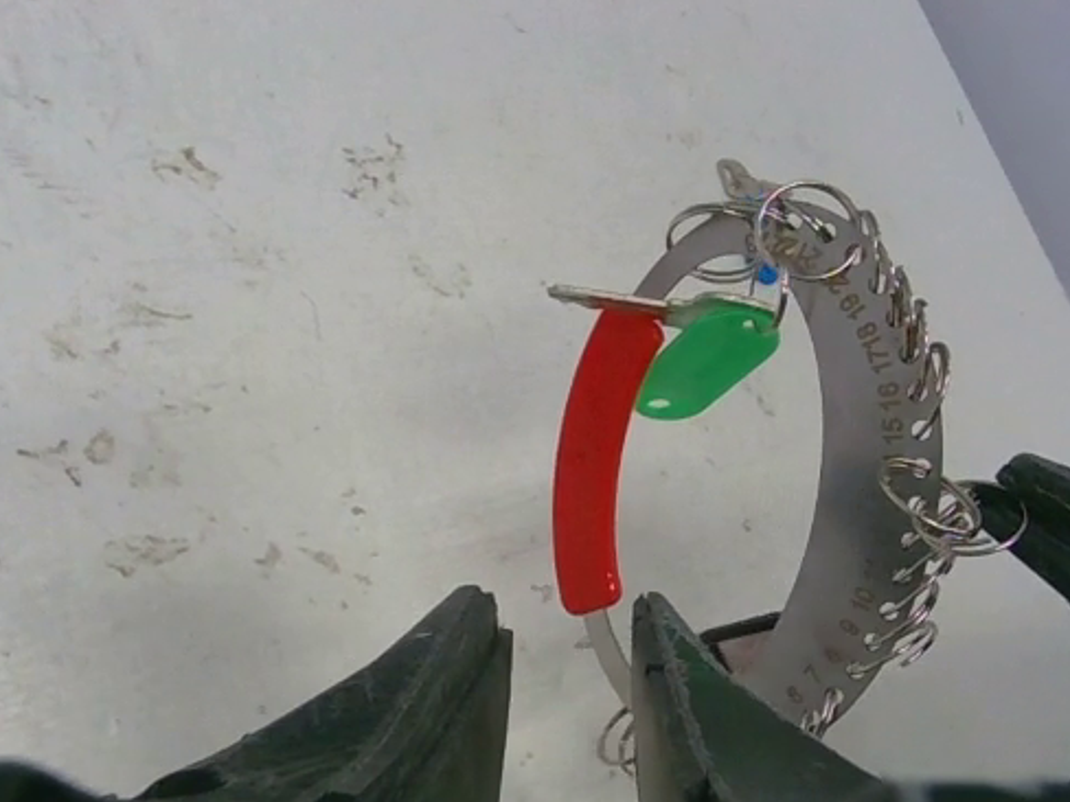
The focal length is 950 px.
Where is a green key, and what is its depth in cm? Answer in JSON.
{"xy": [726, 342], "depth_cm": 21.8}
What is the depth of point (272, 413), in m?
0.30
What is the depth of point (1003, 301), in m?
0.61
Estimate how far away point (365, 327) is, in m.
0.33
